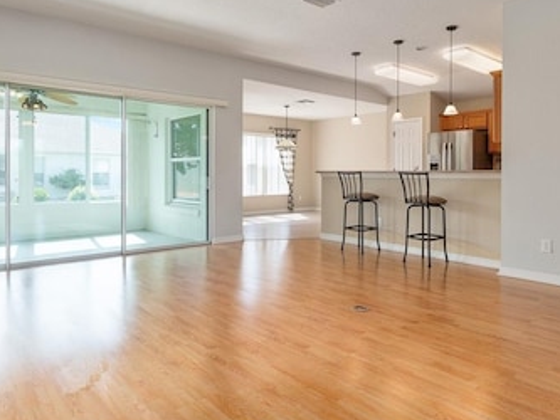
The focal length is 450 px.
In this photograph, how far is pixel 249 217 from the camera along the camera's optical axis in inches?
422

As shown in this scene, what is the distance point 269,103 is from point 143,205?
4223 mm

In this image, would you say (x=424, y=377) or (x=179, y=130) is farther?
(x=179, y=130)

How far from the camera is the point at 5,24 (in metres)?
4.97

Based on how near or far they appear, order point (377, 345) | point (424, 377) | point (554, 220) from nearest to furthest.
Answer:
point (424, 377), point (377, 345), point (554, 220)

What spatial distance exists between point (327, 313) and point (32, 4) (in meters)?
4.42

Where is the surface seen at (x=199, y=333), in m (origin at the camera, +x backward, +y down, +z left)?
(-3.17, 0.83, 0.53)

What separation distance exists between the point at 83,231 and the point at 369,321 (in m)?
4.18

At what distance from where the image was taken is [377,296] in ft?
13.0

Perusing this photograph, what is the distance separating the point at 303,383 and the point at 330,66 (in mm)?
6091

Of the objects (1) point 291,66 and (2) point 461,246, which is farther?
(1) point 291,66

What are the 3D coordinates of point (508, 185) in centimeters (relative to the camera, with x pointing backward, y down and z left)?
(-450, -26, -241)

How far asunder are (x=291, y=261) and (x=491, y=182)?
2564mm

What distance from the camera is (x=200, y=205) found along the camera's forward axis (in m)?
6.90

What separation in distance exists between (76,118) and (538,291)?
5.55 meters

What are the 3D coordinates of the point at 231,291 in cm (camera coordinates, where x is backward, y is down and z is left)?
(-423, 73, 43)

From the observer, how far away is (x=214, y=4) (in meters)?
4.71

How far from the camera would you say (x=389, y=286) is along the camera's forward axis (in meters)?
4.29

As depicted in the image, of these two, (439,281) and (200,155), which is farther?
(200,155)

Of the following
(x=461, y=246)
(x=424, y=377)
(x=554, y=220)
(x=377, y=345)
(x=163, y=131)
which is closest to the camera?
(x=424, y=377)

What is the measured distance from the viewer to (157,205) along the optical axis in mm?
6671

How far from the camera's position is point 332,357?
273 cm

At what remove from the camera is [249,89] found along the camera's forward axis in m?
7.98
